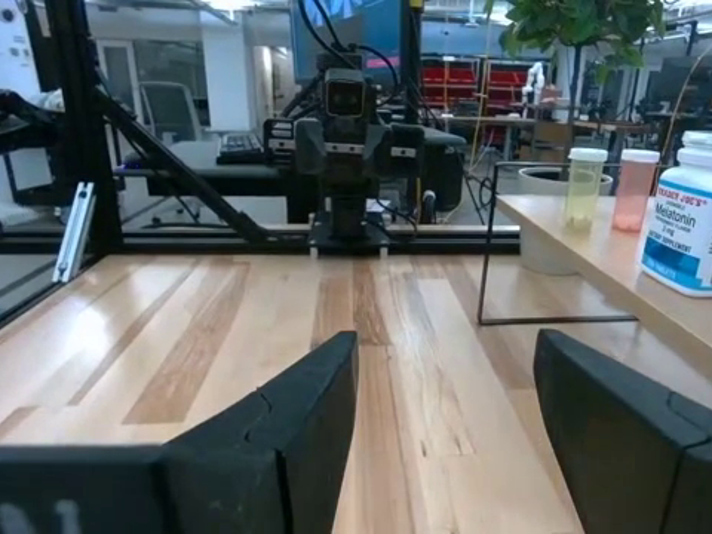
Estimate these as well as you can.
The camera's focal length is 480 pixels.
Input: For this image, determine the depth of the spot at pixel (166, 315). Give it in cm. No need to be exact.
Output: 57 centimetres
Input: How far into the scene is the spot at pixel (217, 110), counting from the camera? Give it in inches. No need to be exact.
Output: 173 inches
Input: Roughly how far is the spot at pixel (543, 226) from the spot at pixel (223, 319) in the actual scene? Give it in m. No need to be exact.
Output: 0.36 metres
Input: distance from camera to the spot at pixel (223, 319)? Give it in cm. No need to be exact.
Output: 56 centimetres
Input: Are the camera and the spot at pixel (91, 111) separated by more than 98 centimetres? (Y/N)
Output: N
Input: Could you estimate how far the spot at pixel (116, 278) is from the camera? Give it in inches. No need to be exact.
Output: 27 inches
